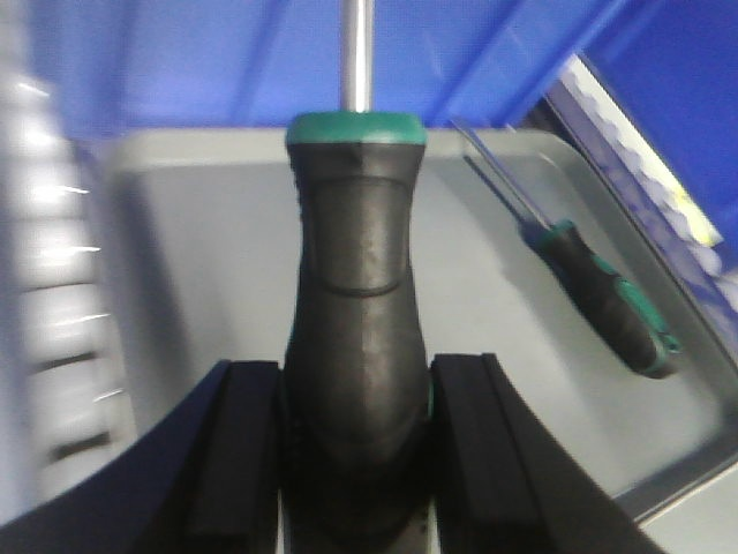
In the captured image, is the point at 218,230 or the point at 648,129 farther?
the point at 648,129

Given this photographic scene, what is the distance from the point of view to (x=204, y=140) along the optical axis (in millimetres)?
301

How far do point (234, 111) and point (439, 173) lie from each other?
145mm

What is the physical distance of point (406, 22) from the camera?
0.306m

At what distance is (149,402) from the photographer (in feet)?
0.735

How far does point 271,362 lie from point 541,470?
2.08 inches

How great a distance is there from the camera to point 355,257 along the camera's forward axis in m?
0.090

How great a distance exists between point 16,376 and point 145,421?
50mm

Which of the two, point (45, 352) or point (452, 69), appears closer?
point (45, 352)

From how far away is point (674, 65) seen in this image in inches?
19.39

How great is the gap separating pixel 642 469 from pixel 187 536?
0.999 ft

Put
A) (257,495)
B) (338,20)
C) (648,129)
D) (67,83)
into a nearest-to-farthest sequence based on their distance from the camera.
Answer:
1. (257,495)
2. (67,83)
3. (338,20)
4. (648,129)

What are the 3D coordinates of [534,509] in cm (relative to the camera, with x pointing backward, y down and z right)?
(-6.9, 3.1, 2.2)

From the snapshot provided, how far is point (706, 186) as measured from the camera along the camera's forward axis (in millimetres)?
481

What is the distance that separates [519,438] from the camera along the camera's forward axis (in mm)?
87

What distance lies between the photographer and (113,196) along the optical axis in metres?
0.270

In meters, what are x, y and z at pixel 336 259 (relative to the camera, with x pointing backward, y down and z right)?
(-0.090, 0.001, -0.003)

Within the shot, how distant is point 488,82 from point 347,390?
1.107ft

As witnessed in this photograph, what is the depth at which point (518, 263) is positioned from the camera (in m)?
0.361

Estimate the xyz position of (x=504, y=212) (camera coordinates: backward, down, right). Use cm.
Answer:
(-38.6, -2.8, 10.1)

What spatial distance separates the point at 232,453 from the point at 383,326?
2.9cm

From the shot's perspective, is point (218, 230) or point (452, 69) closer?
point (218, 230)

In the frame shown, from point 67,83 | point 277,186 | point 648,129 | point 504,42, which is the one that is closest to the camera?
point 67,83
